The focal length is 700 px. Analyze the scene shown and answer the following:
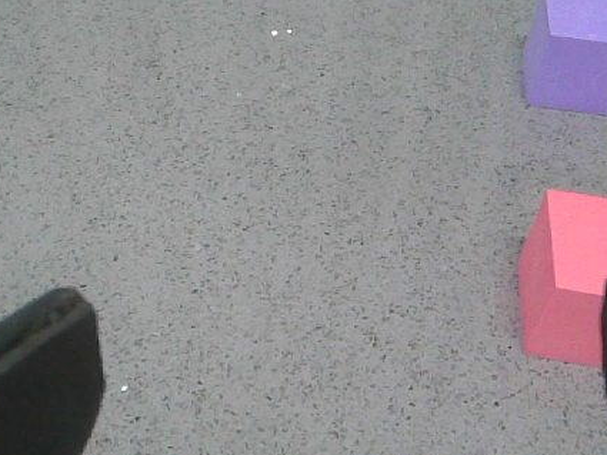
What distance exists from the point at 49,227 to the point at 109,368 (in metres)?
0.097

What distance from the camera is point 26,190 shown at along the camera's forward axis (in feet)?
1.352

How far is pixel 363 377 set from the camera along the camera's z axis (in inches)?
13.47

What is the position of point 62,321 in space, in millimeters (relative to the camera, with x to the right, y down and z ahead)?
(-29, 11, 88)

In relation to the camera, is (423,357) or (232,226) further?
(232,226)

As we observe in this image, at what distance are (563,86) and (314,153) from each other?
174mm

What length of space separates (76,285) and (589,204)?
261 mm

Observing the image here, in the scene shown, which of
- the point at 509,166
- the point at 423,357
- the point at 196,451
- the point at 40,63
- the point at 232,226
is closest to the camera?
the point at 196,451

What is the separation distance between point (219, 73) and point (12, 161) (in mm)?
144

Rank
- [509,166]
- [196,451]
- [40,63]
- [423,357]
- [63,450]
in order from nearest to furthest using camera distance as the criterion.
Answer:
1. [63,450]
2. [196,451]
3. [423,357]
4. [509,166]
5. [40,63]

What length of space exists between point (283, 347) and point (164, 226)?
0.101 m

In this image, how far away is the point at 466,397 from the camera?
0.337 m

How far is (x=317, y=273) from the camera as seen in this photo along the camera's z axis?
38.0cm

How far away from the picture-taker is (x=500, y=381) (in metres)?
0.342

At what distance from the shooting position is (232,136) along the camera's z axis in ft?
1.460

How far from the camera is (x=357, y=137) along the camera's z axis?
0.447m

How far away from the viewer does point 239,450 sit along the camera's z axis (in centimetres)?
32.1

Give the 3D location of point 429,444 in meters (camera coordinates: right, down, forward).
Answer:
(0.057, 0.097, 0.322)

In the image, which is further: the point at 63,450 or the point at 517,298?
the point at 517,298

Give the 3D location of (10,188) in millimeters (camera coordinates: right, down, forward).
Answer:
(-166, -23, 413)

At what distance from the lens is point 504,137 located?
1.477 feet

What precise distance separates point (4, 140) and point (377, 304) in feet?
0.814

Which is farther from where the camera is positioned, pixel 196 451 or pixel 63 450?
pixel 196 451
